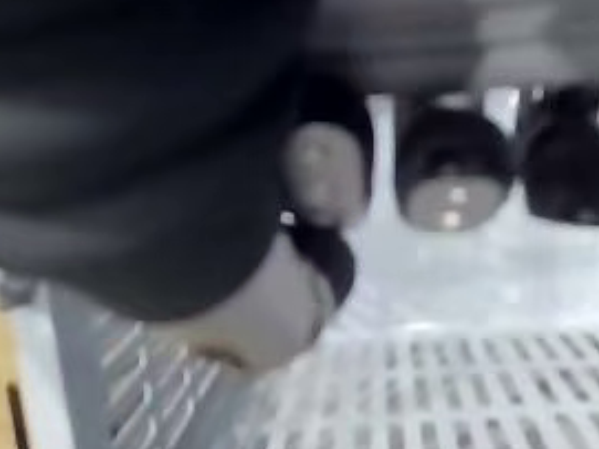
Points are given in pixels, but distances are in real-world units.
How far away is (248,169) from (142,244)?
12 millimetres

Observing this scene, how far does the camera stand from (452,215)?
0.098m

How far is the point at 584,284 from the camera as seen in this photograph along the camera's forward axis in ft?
1.247

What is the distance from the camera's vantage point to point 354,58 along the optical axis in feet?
0.248

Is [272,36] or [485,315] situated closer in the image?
[272,36]

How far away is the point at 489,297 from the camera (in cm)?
39.6

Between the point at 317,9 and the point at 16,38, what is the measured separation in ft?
0.099

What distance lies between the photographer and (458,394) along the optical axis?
0.323 m

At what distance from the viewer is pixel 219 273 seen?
0.240ft

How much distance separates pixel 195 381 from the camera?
0.285 metres

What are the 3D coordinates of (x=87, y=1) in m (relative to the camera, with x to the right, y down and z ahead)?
(-0.015, -0.016, 0.048)

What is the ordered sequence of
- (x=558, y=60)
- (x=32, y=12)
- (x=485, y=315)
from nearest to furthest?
1. (x=32, y=12)
2. (x=558, y=60)
3. (x=485, y=315)

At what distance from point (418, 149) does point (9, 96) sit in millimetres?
59

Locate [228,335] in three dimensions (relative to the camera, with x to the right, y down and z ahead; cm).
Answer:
(-1.0, 1.5, 9.3)

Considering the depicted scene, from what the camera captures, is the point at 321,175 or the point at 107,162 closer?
the point at 107,162

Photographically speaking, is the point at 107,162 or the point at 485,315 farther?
the point at 485,315

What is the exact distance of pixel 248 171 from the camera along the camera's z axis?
66 mm

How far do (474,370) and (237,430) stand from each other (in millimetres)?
125

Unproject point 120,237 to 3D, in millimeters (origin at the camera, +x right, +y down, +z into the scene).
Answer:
(-16, 1, 61)

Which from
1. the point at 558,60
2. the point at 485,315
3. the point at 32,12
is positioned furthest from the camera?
the point at 485,315

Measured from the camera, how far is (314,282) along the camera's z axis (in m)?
0.104

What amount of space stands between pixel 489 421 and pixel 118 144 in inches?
11.14
